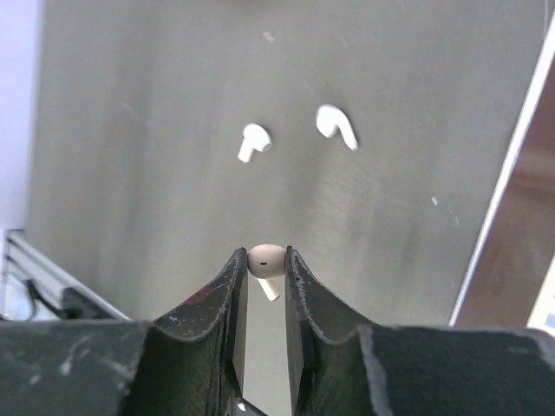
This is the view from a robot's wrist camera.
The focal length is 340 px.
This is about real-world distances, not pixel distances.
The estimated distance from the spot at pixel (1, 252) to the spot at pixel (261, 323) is 20 inches.
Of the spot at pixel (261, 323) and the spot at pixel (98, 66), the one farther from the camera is the spot at pixel (98, 66).
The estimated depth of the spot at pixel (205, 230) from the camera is 12 inches.
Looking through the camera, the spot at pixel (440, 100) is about 8 inches away.
